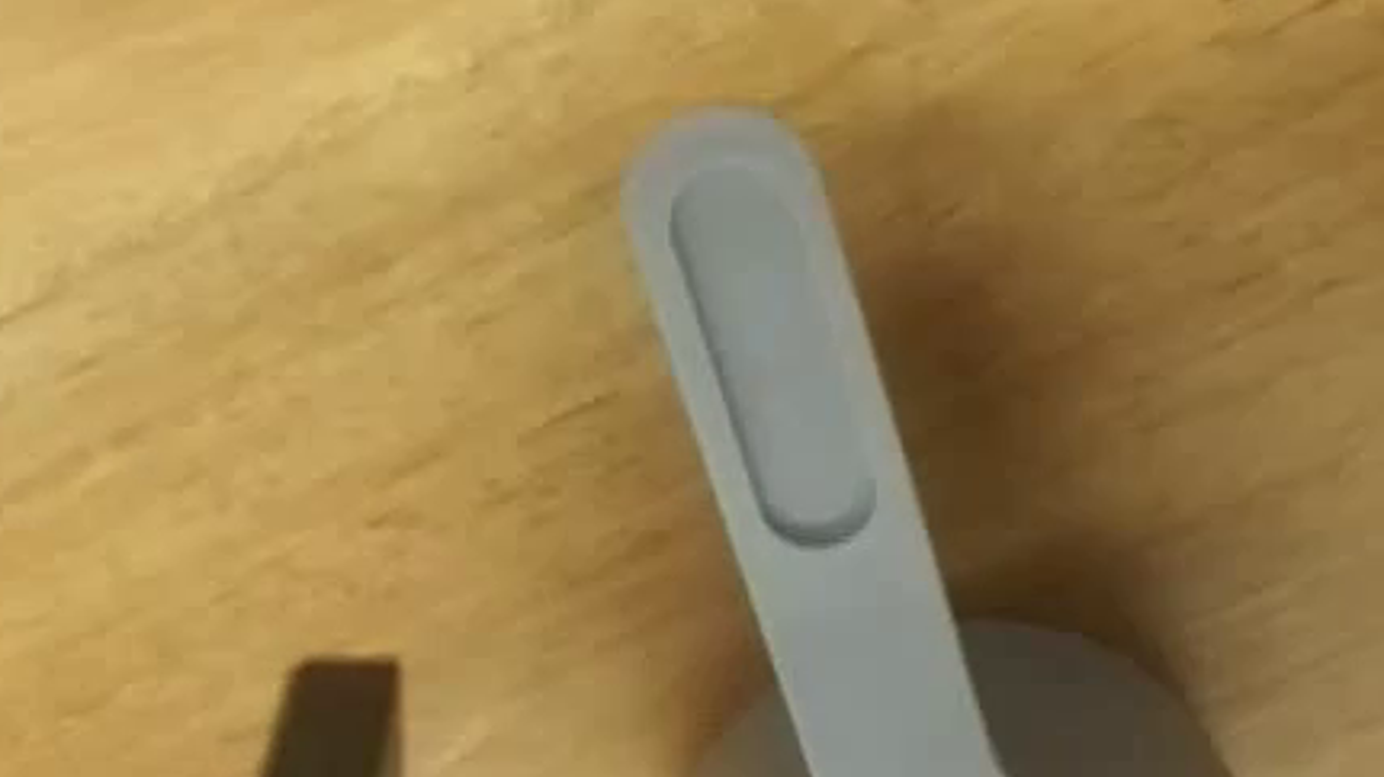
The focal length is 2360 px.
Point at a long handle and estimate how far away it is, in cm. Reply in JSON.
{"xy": [733, 232], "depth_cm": 22.4}
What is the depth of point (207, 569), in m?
0.30
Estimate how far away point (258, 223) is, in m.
0.28
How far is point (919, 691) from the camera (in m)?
0.24
